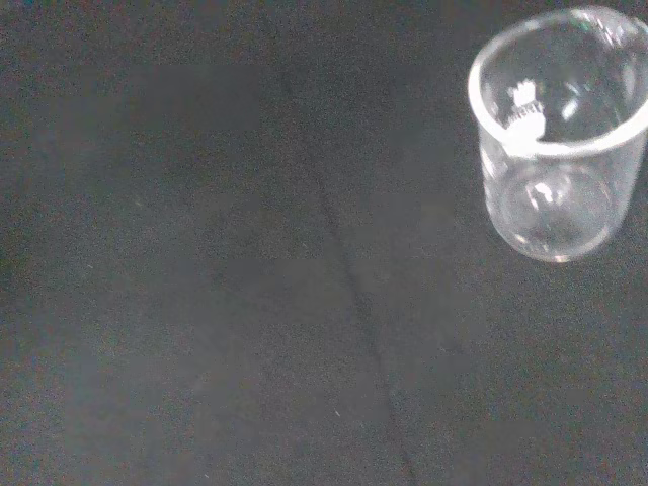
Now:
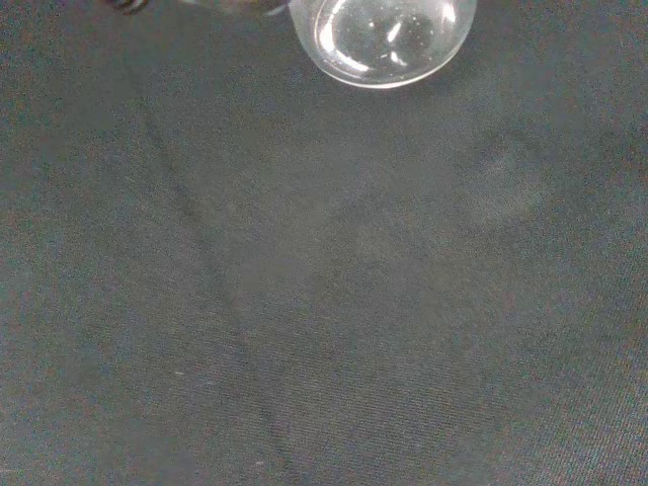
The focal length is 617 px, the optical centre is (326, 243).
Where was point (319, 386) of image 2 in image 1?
[452, 435]
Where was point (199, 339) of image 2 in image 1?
[352, 382]
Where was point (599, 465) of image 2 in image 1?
out of view
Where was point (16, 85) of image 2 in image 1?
[208, 146]
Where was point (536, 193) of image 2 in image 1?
out of view
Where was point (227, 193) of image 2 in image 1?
[377, 252]
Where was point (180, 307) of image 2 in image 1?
[337, 352]
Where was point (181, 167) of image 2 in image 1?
[339, 226]
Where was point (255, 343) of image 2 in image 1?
[398, 390]
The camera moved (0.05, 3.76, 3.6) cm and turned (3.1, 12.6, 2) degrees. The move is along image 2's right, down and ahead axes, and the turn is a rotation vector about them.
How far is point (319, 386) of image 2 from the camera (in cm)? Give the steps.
Same point in image 1: (452, 435)
Lens distortion: small
Without the rotation = (452, 435) rotated by (-3.1, -12.6, -2) degrees = (323, 466)
Shift in y = 466 - 386 = 80 px
Pixels from centre = 466 - 243 = 223 px
Depth = (focal length * move down - pixels from centre * move ahead) / shift = (617 * 3.76 - 223 * 3.6) / 80 = (2319.92 - 802.8) / 80 = 1517.12 / 80 = 19.0 cm
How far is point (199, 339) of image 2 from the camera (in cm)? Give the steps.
Same point in image 1: (352, 382)
Lens distortion: small
Without the rotation = (352, 382) rotated by (-3.1, -12.6, -2) degrees = (220, 421)
Shift in y = 421 - 339 = 82 px
Pixels from centre = 421 - 243 = 178 px
Depth = (focal length * move down - pixels from centre * move ahead) / shift = (617 * 3.76 - 178 * 3.6) / 82 = (2319.92 - 640.8) / 82 = 1679.12 / 82 = 20.5 cm
